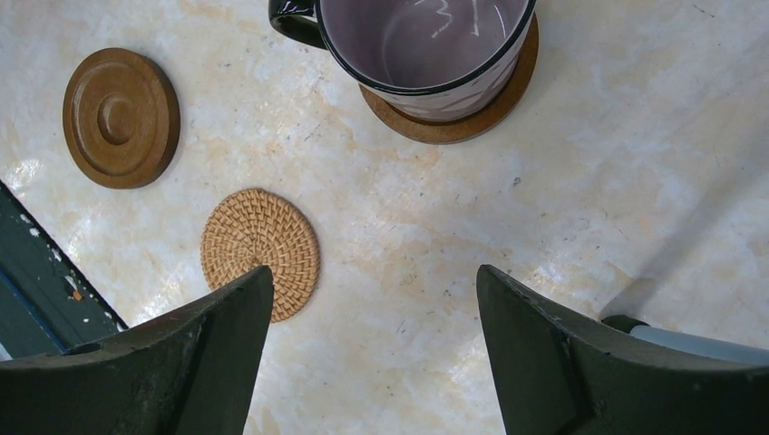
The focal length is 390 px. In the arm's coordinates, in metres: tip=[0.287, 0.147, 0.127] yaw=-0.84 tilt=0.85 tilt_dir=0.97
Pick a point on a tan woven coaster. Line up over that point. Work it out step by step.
Tan woven coaster: at (257, 233)
Spot straight below the gripper: (422, 243)
Offset right in the picture ≈ -0.120 m
Offset up in the picture ≈ 0.004 m
Picture right, in the arm's axes = (cos(yaw), sin(yaw)) = (cos(-0.84), sin(-0.84)) = (0.667, -0.745)
Picture up, in the arm's axes = (-sin(yaw), cos(yaw)) = (0.745, 0.667)
Move = offset right × picture right + offset up × picture up = -0.120 × (0.667, -0.745) + 0.004 × (0.745, 0.667) = (-0.077, 0.092) m
New position = tip + move = (0.287, 0.147) + (-0.077, 0.092) = (0.210, 0.239) m
Distance to move = √((-0.077)² + 0.092²) = 0.120 m
Already lined up (within 0.02 m)? 0.120 ≥ 0.02, so no
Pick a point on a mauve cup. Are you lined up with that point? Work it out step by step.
Mauve cup: at (428, 50)
Spot straight below the gripper: (422, 243)
Offset right in the picture ≈ 0.005 m
Offset up in the picture ≈ 0.119 m
Picture right, in the arm's axes = (cos(yaw), sin(yaw)) = (cos(-0.84), sin(-0.84)) = (0.667, -0.745)
Picture up, in the arm's axes = (-sin(yaw), cos(yaw)) = (0.745, 0.667)
Move = offset right × picture right + offset up × picture up = 0.005 × (0.667, -0.745) + 0.119 × (0.745, 0.667) = (0.092, 0.076) m
New position = tip + move = (0.287, 0.147) + (0.092, 0.076) = (0.379, 0.223) m
Distance to move = √(0.092² + 0.076²) = 0.119 m
Lined up (within 0.02 m)? 0.119 ≥ 0.02, so no
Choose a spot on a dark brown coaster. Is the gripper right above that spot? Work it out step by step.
Dark brown coaster: at (121, 104)
Spot straight below the gripper: (422, 243)
Offset right in the picture ≈ -0.241 m
Offset up in the picture ≈ 0.103 m
Picture right, in the arm's axes = (cos(yaw), sin(yaw)) = (cos(-0.84), sin(-0.84)) = (0.667, -0.745)
Picture up, in the arm's axes = (-sin(yaw), cos(yaw)) = (0.745, 0.667)
Move = offset right × picture right + offset up × picture up = -0.241 × (0.667, -0.745) + 0.103 × (0.745, 0.667) = (-0.084, 0.248) m
New position = tip + move = (0.287, 0.147) + (-0.084, 0.248) = (0.203, 0.395) m
Distance to move = √((-0.084)² + 0.248²) = 0.262 m
Lined up (within 0.02 m)? 0.262 ≥ 0.02, so no
